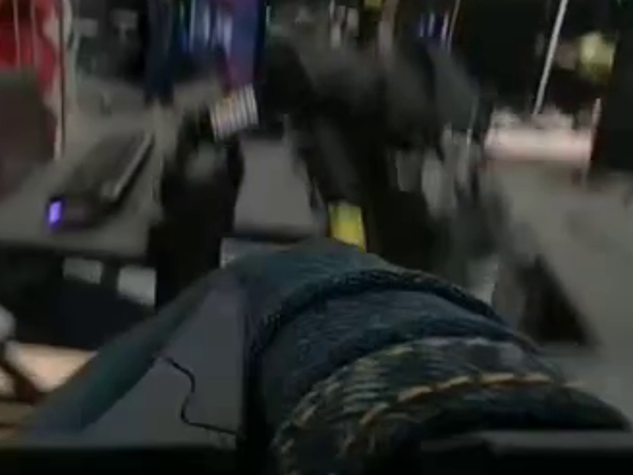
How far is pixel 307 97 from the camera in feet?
1.561

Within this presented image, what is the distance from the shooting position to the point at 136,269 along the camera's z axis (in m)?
1.128

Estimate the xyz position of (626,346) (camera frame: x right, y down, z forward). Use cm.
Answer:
(39.8, 14.1, 91.8)

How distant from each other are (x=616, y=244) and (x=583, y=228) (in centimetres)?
6.6

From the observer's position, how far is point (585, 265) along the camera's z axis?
1.133 meters

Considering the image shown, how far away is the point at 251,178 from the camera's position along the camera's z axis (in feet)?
4.258

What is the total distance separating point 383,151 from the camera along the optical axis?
45.7 centimetres

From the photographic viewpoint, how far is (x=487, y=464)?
43 mm

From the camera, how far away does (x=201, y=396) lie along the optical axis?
6.4 cm

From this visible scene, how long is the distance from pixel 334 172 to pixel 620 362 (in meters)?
0.595

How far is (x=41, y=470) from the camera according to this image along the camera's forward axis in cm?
3.3

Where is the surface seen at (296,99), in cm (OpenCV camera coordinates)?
(-1.7, -10.7, 48.1)

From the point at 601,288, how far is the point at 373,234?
0.717 m

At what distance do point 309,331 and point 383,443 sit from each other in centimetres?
2.6

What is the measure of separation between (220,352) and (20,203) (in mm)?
1311

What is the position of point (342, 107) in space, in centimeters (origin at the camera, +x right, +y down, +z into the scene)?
(1.7, -9.6, 46.3)

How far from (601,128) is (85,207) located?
3.129ft

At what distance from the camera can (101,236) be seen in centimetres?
116.1
